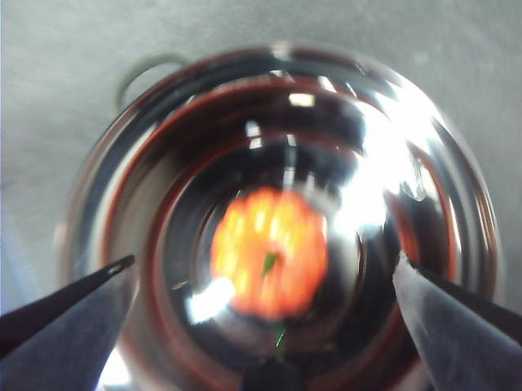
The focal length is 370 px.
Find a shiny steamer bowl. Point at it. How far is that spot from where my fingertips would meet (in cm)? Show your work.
Where the fingertips would meet: at (267, 265), depth ~ 13.4 cm
Shiny steamer bowl: at (329, 126), depth ~ 26.0 cm
Ahead = object depth - fingertip depth = 26.0 - 13.4 = 12.6 cm
Right of the fingertips ~ 4.4 cm
Down from the fingertips ~ -7.4 cm
Straight-line distance = sqrt(ahead**2 + right**2 + down**2) = sqrt(12.6**2 + 4.4**2 + (-7.4)**2) = 15.3 cm
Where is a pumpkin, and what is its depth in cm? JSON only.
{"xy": [269, 248], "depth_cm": 22.7}
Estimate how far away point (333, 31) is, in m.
0.393
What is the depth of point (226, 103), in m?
0.240
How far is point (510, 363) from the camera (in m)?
0.080
